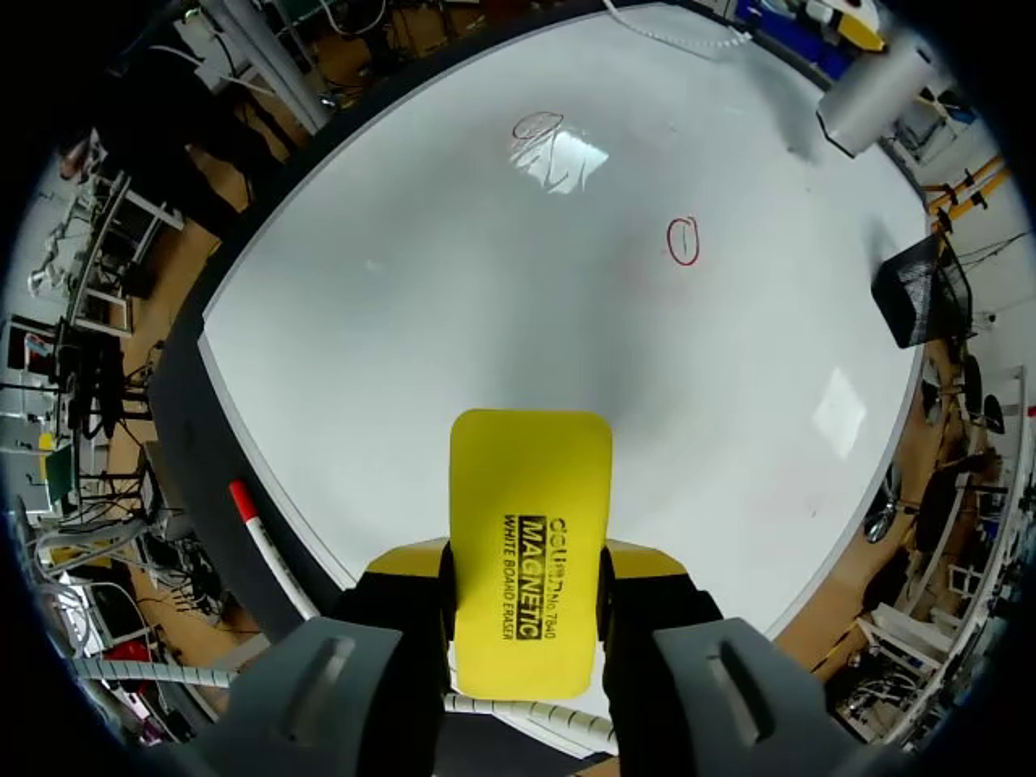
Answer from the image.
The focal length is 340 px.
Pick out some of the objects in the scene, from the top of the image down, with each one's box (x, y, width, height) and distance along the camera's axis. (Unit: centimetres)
1. white whiteboard: [201, 16, 725, 619]; 19.9 cm
2. red marker: [230, 479, 89, 141]; 20.8 cm

